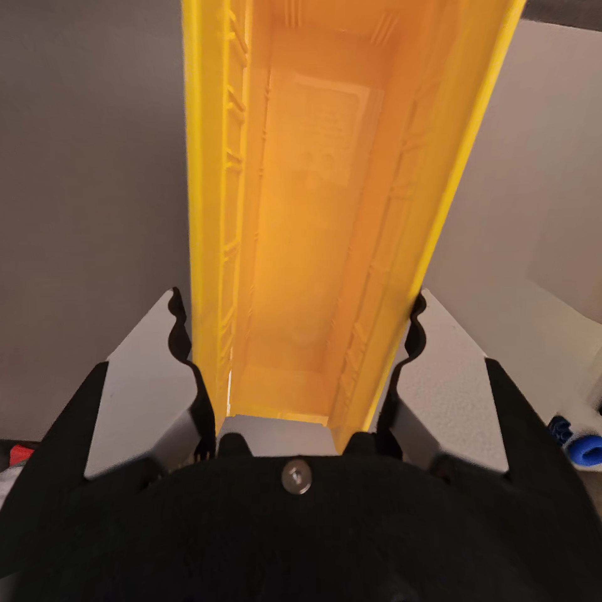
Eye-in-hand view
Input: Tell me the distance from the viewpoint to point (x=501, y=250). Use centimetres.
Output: ~29.3 cm
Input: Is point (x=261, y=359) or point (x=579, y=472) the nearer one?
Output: point (x=261, y=359)
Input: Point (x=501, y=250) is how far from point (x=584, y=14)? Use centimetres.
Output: ~20.0 cm
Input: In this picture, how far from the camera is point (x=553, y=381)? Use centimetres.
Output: ~36.8 cm
